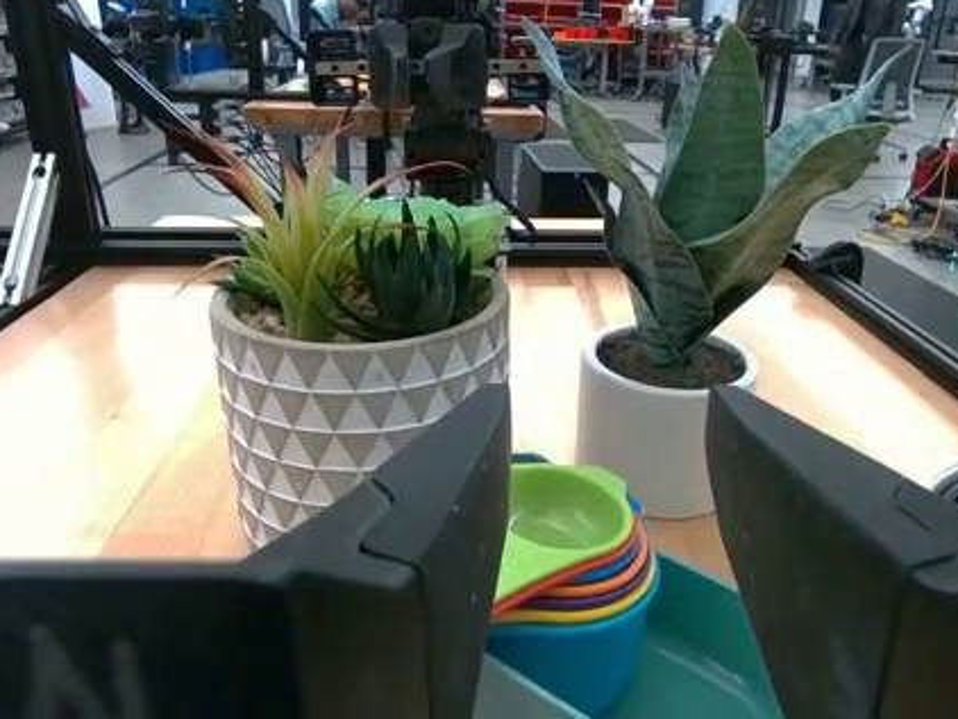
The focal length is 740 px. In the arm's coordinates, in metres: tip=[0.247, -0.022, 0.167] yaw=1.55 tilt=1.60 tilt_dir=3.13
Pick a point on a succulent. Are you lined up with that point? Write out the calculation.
Succulent: at (414, 284)
Spot straight below the gripper: below the picture
Offset right in the picture ≈ -0.058 m
Offset up in the picture ≈ 0.174 m
Picture right, in the arm's axes = (cos(yaw), sin(yaw)) = (cos(1.55), sin(1.55)) = (0.021, 1.000)
Picture up, in the arm's axes = (-sin(yaw), cos(yaw)) = (-1.000, 0.021)
Move = offset right · picture right + offset up · picture up = -0.058 · (0.021, 1.000) + 0.174 · (-1.000, 0.021) = (-0.175, -0.054) m
Target = tip + move = (0.247, -0.022) + (-0.175, -0.054) = (0.072, -0.076) m
Distance to move = √((-0.175)² + (-0.054)²) = 0.183 m
Lined up (within 0.02 m)? 0.183 ≥ 0.02, so no
